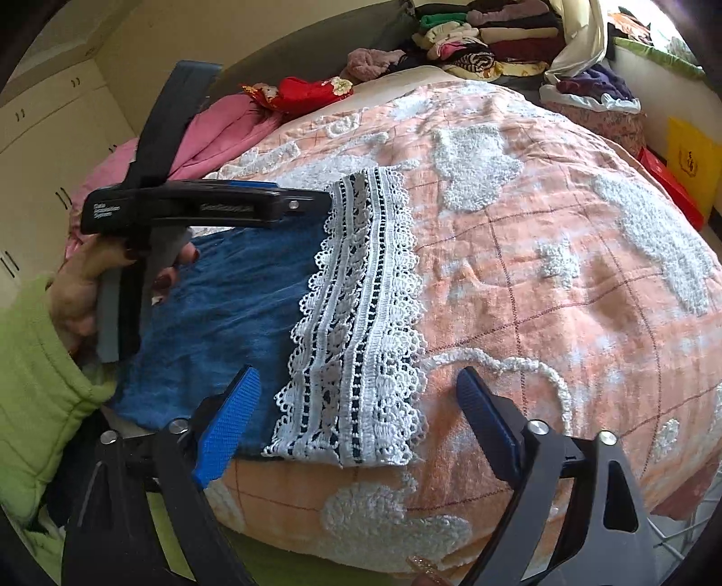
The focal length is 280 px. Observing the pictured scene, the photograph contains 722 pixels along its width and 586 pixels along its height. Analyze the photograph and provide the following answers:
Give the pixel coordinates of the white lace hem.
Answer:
(361, 325)

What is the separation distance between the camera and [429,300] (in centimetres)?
14.7

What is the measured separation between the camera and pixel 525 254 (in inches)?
5.53

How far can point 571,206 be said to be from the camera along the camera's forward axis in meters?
0.148

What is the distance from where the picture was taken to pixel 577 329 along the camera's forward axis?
104 millimetres

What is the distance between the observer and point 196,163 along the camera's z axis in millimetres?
715

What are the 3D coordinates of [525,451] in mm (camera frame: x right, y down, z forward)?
(48, 45, 59)

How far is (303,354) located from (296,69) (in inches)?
85.58

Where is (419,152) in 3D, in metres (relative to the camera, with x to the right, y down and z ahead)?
(0.064, -0.150, 0.255)

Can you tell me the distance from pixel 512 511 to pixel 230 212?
17.0cm

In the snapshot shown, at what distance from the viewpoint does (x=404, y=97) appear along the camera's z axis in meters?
0.489

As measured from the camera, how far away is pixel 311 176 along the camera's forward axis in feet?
1.120

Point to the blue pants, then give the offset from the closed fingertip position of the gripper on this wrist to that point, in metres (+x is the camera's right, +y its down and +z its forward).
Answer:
(225,307), offset (-0.107, -0.028, 0.074)

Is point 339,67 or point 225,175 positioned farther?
point 339,67

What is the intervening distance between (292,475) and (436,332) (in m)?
0.108

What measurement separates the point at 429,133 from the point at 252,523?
416mm

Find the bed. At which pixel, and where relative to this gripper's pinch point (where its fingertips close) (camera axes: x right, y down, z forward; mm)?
(563, 280), offset (111, -45, -8)

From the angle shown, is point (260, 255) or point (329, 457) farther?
point (260, 255)

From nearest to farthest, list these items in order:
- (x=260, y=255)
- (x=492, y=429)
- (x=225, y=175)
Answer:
(x=492, y=429) → (x=260, y=255) → (x=225, y=175)

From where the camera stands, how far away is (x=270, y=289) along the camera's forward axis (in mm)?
199
